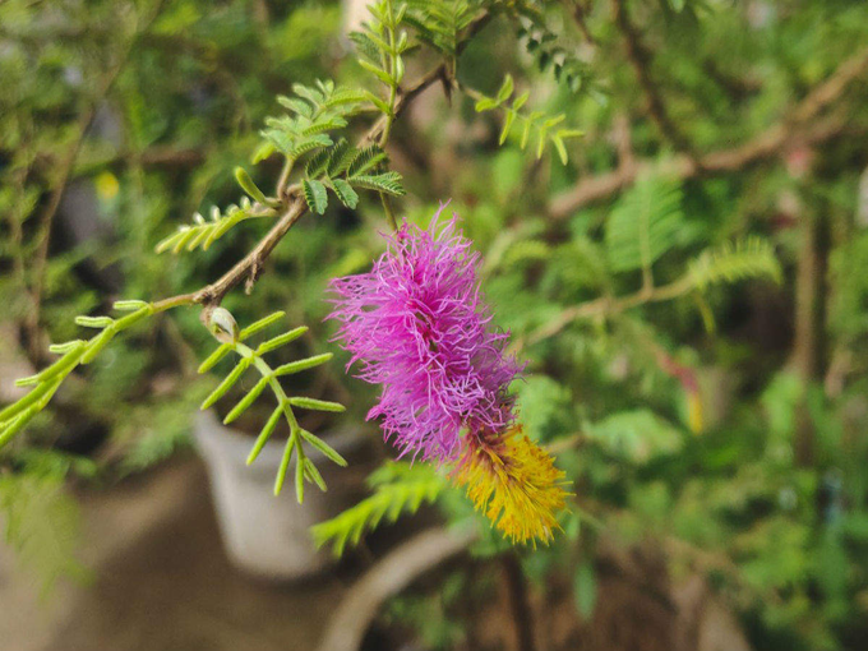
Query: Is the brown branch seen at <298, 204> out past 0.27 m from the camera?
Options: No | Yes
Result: No
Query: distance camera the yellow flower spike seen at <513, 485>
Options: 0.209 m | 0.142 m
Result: 0.142 m
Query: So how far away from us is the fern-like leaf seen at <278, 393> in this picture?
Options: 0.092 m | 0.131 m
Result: 0.131 m
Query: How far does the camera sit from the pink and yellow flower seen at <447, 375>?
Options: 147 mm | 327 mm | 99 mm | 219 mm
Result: 147 mm
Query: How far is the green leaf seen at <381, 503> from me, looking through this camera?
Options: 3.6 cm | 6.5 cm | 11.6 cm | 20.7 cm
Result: 20.7 cm
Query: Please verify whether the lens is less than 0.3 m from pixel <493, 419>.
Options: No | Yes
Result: Yes
